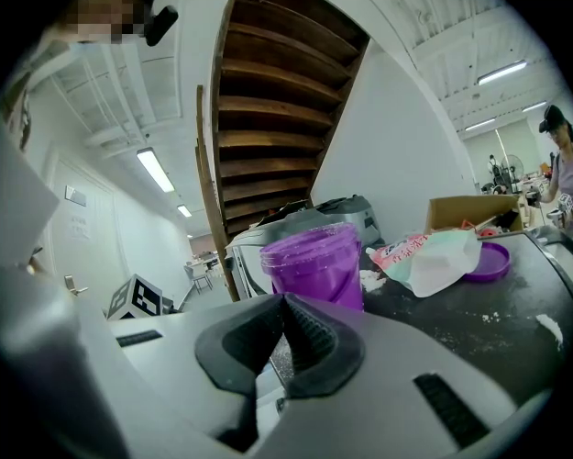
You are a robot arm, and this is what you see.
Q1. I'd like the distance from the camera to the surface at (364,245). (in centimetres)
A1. About 99.9 cm

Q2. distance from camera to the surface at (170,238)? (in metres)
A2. About 3.027 m

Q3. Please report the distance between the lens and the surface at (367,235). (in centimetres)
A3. About 101.7 cm

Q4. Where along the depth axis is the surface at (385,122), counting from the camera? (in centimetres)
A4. About 88.0 cm

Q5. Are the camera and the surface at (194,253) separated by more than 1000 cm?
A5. No

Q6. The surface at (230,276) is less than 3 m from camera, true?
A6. Yes

